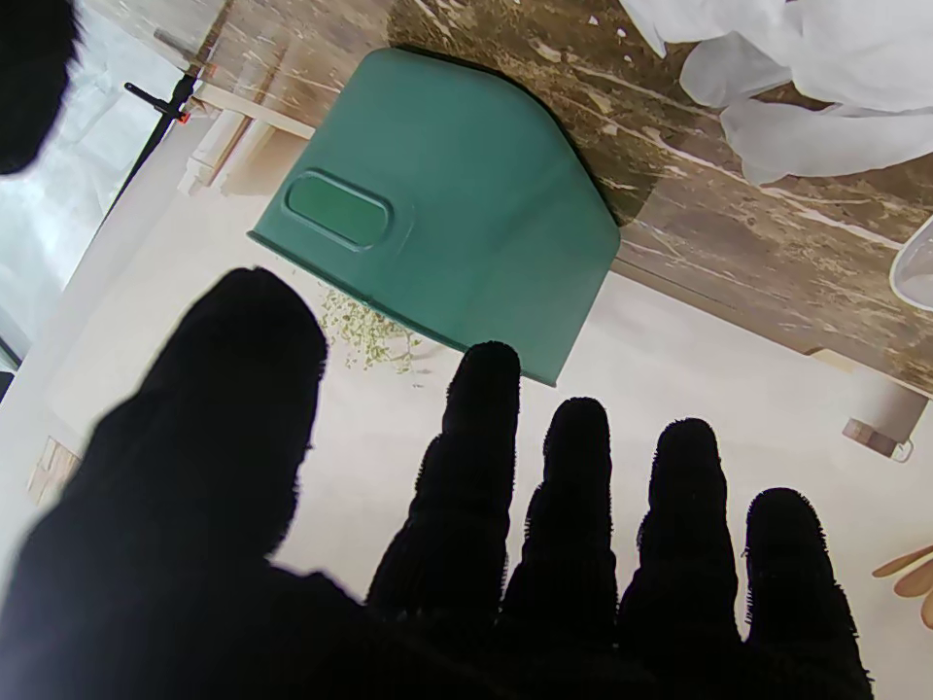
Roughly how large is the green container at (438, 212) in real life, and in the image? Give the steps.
True size ≈ 24.1 cm
Edge pixels: (316, 130), (602, 280)
Apparent size = √((602 − 316)² + (280 − 130)²) = 323 px
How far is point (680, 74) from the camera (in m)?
0.213
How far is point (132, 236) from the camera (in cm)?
95.6
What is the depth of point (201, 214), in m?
0.904
